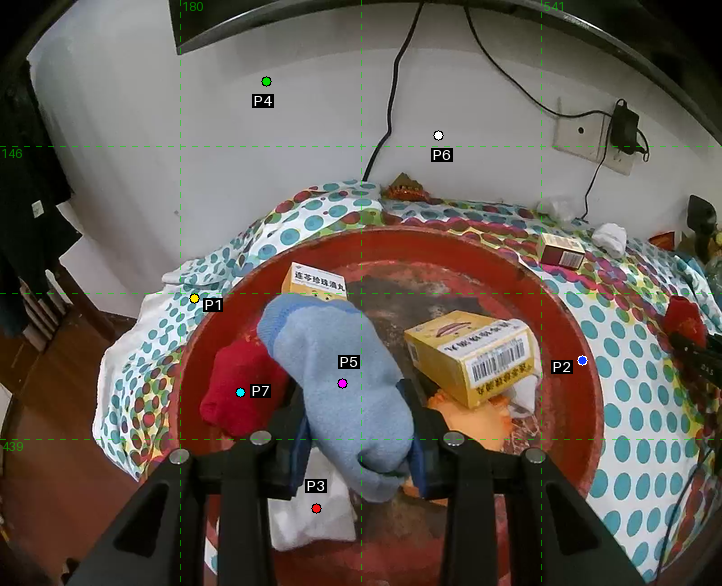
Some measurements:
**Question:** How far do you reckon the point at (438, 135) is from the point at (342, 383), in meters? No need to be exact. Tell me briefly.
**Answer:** Straight line: 0.38 m.

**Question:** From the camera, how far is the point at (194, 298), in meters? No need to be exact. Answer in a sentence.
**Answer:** It's roughly 0.51 m from the lens.

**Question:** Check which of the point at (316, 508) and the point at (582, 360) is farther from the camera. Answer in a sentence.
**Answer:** The point at (582, 360) is the more distant one.

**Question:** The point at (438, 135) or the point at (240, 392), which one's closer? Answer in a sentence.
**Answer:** The point at (240, 392) is nearer the lens.

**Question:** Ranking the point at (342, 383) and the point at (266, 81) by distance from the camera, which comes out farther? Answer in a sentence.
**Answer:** That's the point at (266, 81).

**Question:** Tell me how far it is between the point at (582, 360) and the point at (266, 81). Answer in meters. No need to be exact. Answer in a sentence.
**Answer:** I'd say 0.50 m.

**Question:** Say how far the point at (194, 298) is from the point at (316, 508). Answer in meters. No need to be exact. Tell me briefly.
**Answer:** Around 0.53 m.

